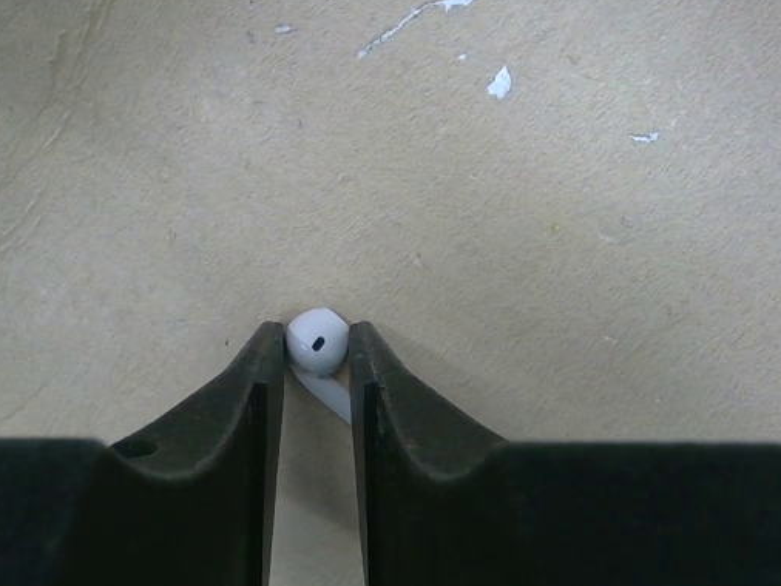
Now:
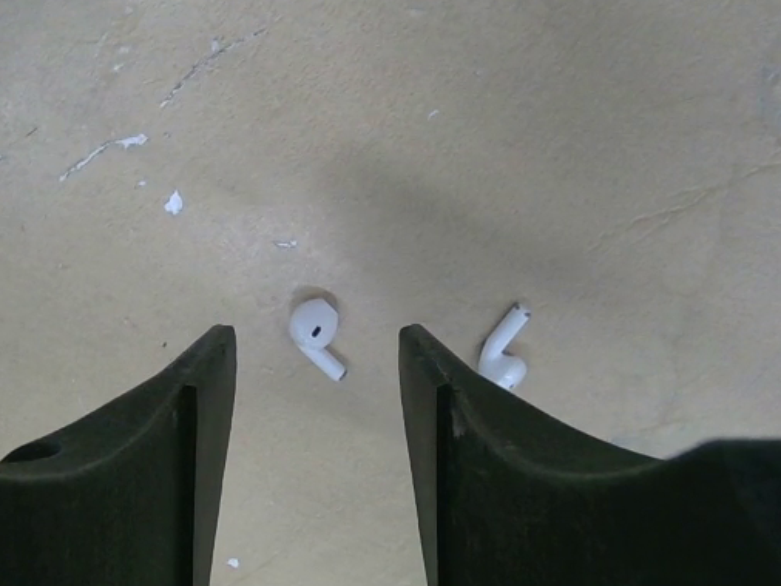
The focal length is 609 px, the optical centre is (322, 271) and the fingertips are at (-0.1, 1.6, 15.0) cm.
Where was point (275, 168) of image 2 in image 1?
[635, 30]
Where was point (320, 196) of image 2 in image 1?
[692, 67]
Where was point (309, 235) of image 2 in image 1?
[676, 123]
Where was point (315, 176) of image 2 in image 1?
[687, 39]
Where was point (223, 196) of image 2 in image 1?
[565, 71]
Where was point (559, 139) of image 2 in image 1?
out of view
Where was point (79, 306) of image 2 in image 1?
[355, 238]
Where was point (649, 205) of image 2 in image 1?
out of view
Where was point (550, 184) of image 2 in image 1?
out of view
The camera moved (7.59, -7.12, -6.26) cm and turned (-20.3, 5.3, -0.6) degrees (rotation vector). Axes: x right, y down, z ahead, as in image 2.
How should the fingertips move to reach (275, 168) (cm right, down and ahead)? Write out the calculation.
In image 1: (635, 30)
Lens distortion: small
With the camera's turn undone = (635, 30) rotated by (20.3, -5.3, 0.6) degrees = (635, -249)
Disparity in y = -249 - 168 = -417 px
Pixels from centre = -249 - 271 = -520 px
Depth = (focal length × move down - pixels from centre × move ahead) / disparity = (609 × (-7.12) - (-520) × (-6.26)) / (-417) = (-4336.08 - 3255.2) / (-417) = -7591.28 / (-417) = 18.2 cm
Right of the camera = (x - centre x) × depth / focal length = (275 - 322) × 18.2 / 609 = -1.4 cm
Down from the camera = (y - centre y) × depth / focal length = (168 - 271) × 18.2 / 609 = -3.1 cm
Offset = (right, down, depth) - fingertips = (-1.4, -3.1, 18.2) - (-0.1, 1.6, 15.0) = (-1.3, -4.7, 3.2) cm
Between the fingers? no
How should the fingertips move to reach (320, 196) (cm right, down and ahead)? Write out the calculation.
In image 1: (692, 67)
Lens distortion: small
With the camera's turn undone = (692, 67) rotated by (20.3, -5.3, 0.6) degrees = (688, -192)
Disparity in y = -192 - 196 = -388 px
Pixels from centre = -192 - 271 = -463 px
Depth = (focal length × move down - pixels from centre × move ahead) / disparity = (609 × (-7.12) - (-463) × (-6.26)) / (-388) = (-4336.08 - 2898.38) / (-388) = -7234.46 / (-388) = 18.6 cm
Right of the camera = (x - centre x) × depth / focal length = (320 - 322) × 18.6 / 609 = -0.1 cm
Down from the camera = (y - centre y) × depth / focal length = (196 - 271) × 18.6 / 609 = -2.3 cm
Offset = (right, down, depth) - fingertips = (-0.1, -2.3, 18.6) - (-0.1, 1.6, 15.0) = (0.0, -3.9, 3.6) cm
Between the fingers? no
